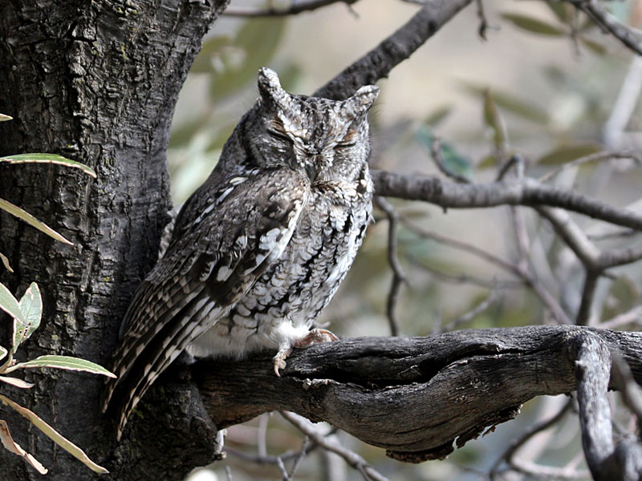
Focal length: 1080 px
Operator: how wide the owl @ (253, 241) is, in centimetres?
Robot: That'd be about 8.9 centimetres.
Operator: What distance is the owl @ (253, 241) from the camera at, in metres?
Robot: The depth is 0.535 metres.
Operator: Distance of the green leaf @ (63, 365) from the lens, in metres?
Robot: Its depth is about 0.439 metres.
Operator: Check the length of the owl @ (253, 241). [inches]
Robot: About 8.8 inches, I think.
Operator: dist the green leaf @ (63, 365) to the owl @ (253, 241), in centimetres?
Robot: Around 13.0 centimetres, point to point.
